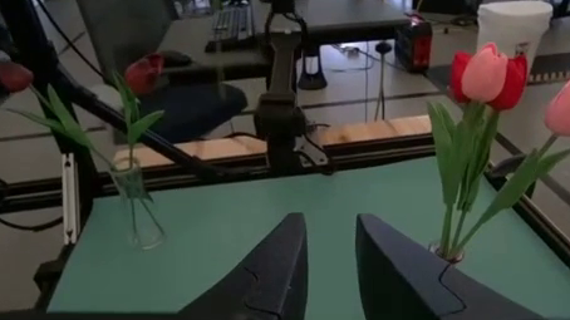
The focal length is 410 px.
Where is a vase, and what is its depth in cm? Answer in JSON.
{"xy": [150, 232], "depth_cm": 66.3}
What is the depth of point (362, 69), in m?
3.37
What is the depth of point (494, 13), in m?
2.61
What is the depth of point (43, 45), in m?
0.60
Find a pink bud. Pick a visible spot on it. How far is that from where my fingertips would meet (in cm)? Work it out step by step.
Where the fingertips would meet: at (334, 230), depth ≈ 10.9 cm
Pink bud: at (485, 72), depth ≈ 32.6 cm
Forward = object depth − fingertip depth = 32.6 − 10.9 = 21.7 cm
Right of the fingertips ≈ 14.2 cm
Down from the fingertips ≈ -8.9 cm
Distance = √(forward² + right² + down²) = √(21.7² + 14.2² + (-8.9)²) = 27.4 cm
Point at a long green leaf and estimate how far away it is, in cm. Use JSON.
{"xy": [138, 127], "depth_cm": 51.2}
